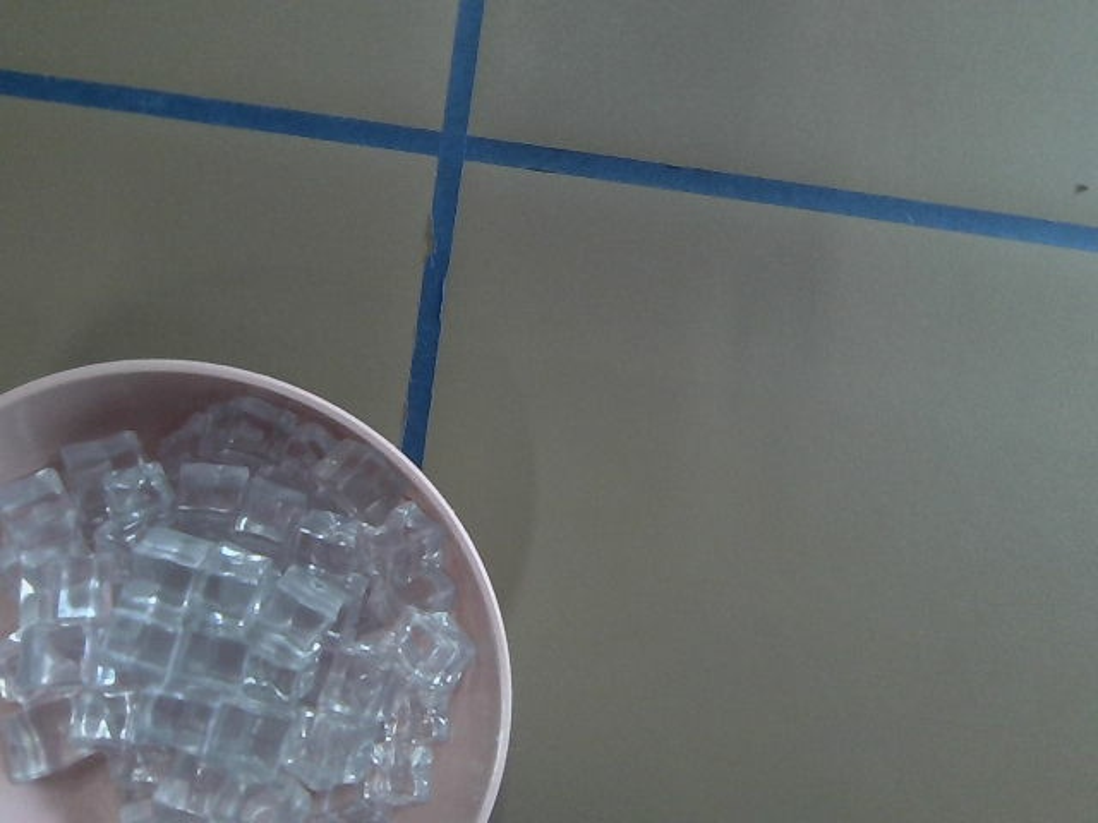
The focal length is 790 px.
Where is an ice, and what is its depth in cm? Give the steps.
Position in the image: (40, 750)
Endpoints: (30, 707), (51, 774)
Span in the image = sqrt((51 - 30)^2 + (774 - 707)^2) = 70 px
Actual span ≈ 2.5 cm
Distance from the camera = focal length * actual span / span in the image = 790 * 2.5 / 70 = 28.2 cm
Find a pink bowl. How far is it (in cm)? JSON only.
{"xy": [143, 395], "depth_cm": 25.7}
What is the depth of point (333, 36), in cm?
31.9
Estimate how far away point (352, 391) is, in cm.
32.7
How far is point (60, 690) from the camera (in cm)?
27.2
